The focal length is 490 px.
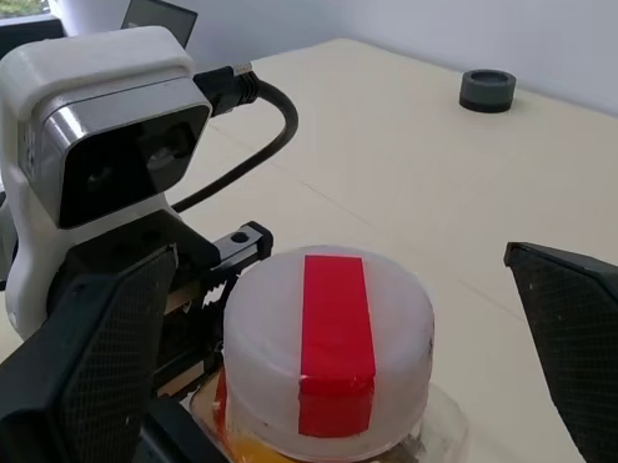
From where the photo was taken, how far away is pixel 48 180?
119 millimetres

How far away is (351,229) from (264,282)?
0.997ft

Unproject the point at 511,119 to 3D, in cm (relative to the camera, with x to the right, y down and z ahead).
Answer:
(23.3, -13.0, 56.8)

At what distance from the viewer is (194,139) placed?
0.142 meters

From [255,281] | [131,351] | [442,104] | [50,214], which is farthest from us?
[442,104]

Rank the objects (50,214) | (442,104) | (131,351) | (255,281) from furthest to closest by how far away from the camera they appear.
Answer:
(442,104), (50,214), (255,281), (131,351)

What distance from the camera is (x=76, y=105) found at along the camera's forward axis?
109mm

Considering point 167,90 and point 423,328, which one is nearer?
point 423,328

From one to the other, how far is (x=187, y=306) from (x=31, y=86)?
0.084 m

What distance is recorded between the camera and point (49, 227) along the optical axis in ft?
0.473

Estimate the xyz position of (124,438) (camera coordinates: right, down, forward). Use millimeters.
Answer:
(-28, 32, 75)

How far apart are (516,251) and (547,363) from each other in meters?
0.022

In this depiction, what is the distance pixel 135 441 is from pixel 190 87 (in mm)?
89

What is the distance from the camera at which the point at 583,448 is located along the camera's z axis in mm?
80

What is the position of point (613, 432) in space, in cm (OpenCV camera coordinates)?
(4.4, 2.9, 7.3)

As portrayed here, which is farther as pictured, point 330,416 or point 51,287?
point 51,287

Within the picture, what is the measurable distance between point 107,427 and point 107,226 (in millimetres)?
102

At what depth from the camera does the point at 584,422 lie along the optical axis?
3.12 inches

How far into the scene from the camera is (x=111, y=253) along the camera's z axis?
155mm

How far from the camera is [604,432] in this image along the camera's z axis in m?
0.075

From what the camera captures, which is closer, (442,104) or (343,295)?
(343,295)

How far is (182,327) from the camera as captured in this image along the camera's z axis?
0.166m

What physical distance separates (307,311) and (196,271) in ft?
0.258
